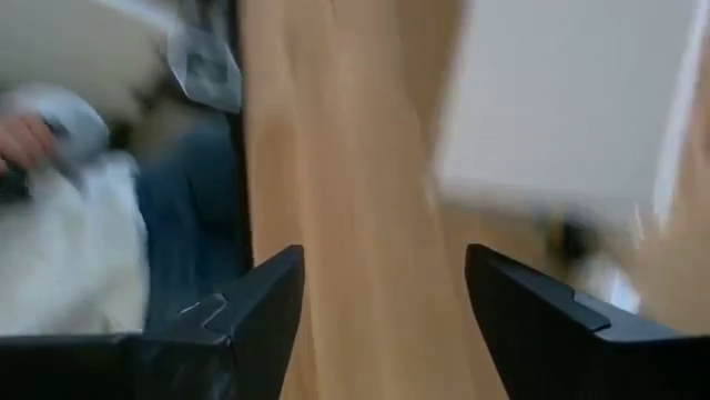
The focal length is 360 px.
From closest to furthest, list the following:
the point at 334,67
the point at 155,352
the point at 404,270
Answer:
the point at 155,352 < the point at 404,270 < the point at 334,67

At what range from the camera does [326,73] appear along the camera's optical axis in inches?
8.72

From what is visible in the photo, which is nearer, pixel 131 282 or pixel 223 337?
pixel 223 337

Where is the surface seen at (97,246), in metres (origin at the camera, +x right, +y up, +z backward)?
(-0.398, -0.069, -0.550)

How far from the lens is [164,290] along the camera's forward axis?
579 millimetres

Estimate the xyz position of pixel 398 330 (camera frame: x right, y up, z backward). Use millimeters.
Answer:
(19, -58, -160)

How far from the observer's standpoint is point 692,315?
0.10 meters

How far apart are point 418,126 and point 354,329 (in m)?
0.10

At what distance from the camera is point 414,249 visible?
0.16 metres

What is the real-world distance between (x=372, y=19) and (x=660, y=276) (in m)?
0.18

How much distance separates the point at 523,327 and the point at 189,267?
605 mm

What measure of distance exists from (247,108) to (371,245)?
0.541 feet

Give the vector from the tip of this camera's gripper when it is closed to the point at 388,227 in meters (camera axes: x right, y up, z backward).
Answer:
(0.006, 0.006, -0.063)

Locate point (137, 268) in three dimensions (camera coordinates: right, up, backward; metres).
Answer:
(-0.353, -0.109, -0.578)

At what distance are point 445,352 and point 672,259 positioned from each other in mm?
82

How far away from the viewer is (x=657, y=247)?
4.16 inches

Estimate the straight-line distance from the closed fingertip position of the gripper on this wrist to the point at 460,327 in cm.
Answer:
5.5

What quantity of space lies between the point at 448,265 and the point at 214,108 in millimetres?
202

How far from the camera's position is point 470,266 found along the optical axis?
0.329ft

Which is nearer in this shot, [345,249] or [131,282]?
[345,249]

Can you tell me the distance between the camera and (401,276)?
16.4 centimetres

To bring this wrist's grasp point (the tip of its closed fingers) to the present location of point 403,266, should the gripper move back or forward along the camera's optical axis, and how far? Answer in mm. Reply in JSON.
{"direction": "forward", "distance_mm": 55}

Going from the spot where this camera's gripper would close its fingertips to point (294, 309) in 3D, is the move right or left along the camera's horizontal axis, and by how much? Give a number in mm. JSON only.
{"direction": "left", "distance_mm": 26}

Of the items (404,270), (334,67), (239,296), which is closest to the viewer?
(239,296)

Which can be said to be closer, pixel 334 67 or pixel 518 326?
pixel 518 326

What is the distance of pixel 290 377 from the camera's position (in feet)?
0.67

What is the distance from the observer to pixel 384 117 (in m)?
0.18
